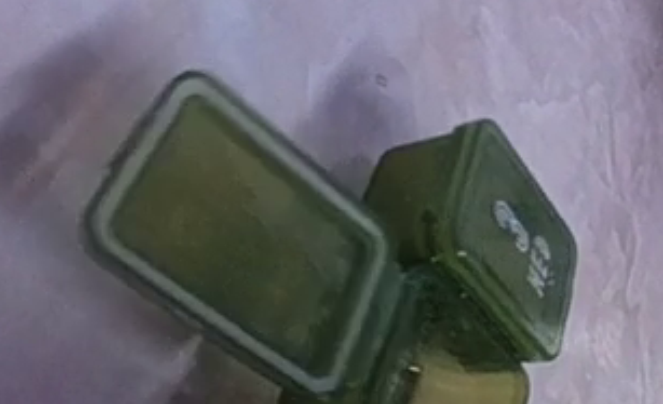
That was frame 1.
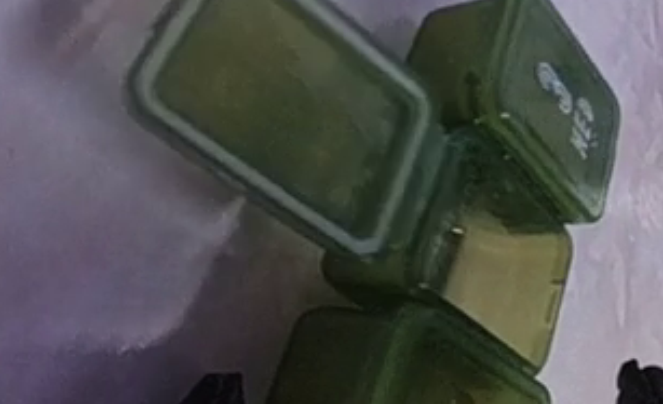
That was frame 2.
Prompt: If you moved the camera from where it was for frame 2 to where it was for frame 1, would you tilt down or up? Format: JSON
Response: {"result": "up"}

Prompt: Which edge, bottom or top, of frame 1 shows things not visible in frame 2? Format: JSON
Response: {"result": "top"}

